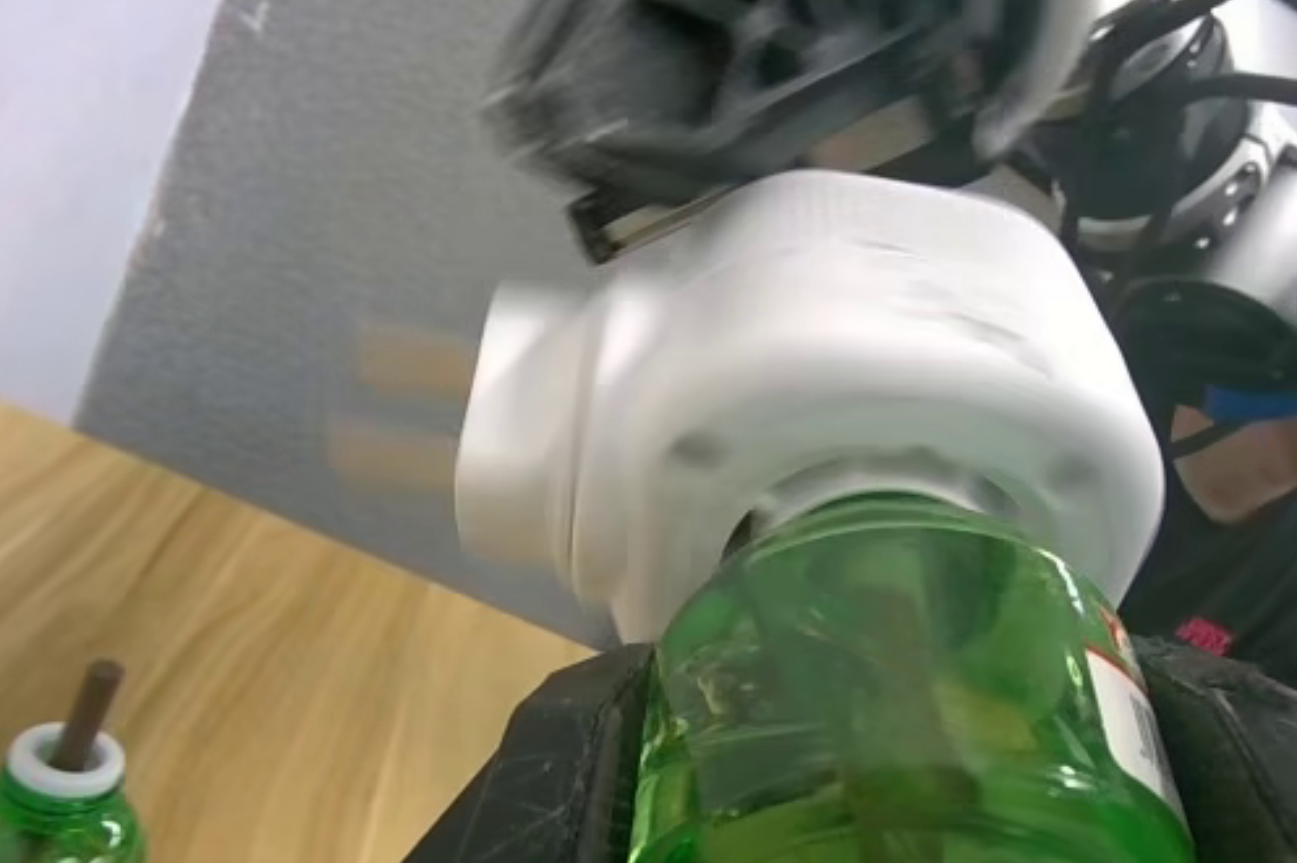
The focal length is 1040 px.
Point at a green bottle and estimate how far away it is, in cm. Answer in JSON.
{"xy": [911, 778], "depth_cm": 6.7}
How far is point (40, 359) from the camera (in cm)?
54.4
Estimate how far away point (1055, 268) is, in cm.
11.1
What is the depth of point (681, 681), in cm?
8.1
